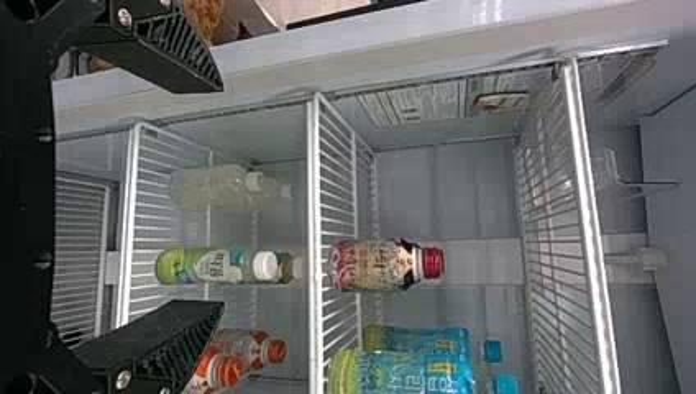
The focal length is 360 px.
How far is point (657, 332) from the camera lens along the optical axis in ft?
1.908

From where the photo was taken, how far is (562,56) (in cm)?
38.8

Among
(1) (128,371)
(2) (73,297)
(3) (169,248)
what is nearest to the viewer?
(1) (128,371)

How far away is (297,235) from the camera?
2.620 ft

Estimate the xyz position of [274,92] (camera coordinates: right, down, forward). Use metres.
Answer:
(-0.101, -0.131, 0.455)

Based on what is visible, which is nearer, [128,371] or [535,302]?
[128,371]

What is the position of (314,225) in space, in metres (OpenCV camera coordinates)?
(-0.045, 0.035, 0.410)

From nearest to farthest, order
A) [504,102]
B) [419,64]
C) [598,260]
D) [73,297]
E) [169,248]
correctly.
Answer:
[598,260]
[419,64]
[504,102]
[169,248]
[73,297]

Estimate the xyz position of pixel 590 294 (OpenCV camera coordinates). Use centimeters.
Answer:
(21.7, 9.1, 32.4)

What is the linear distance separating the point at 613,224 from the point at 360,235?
1.452 feet

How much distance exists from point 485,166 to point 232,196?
18.67 inches

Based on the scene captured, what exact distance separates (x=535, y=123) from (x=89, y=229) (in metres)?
0.990

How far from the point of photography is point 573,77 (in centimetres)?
35.4

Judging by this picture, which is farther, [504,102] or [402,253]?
[504,102]

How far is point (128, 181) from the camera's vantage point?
496 mm

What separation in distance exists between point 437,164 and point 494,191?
0.400 feet

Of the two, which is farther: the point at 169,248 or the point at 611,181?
the point at 169,248

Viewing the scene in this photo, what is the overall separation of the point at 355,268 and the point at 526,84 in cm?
31.5

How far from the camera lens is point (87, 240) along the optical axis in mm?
857

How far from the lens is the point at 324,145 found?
47.5 centimetres

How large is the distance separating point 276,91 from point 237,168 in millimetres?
163

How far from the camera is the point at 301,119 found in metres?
0.541

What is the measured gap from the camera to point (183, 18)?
0.132 metres
